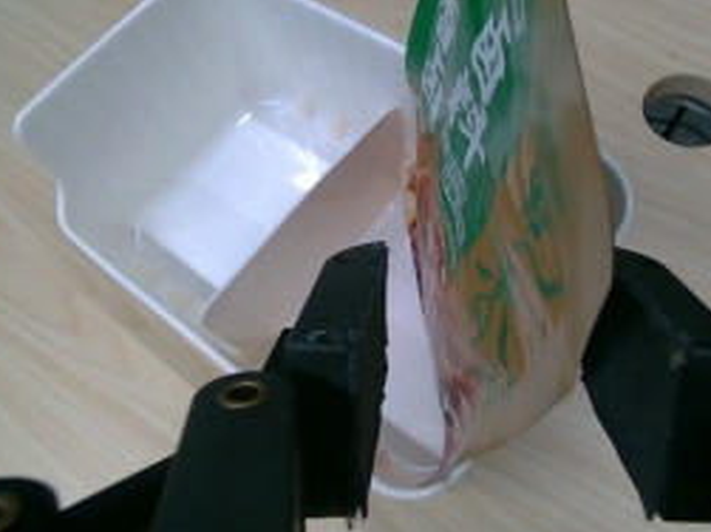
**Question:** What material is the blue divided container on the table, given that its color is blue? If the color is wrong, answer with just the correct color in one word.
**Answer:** White

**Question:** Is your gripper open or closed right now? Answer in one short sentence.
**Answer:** My gripper is partly open, with its jaws on either side of a packet.

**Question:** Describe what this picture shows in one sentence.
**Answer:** Black gripper jaws are around a green and tan packet with Asian characters on it, above a white divided container on a light wood-grain table.

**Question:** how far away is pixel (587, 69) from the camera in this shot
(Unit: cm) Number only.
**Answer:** 34.1

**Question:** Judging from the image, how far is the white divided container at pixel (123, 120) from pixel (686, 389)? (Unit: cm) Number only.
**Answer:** 29.8

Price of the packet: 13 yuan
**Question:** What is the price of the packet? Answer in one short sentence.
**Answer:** The packet costs 13 yuan.

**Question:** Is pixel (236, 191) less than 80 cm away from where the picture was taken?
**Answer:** Yes

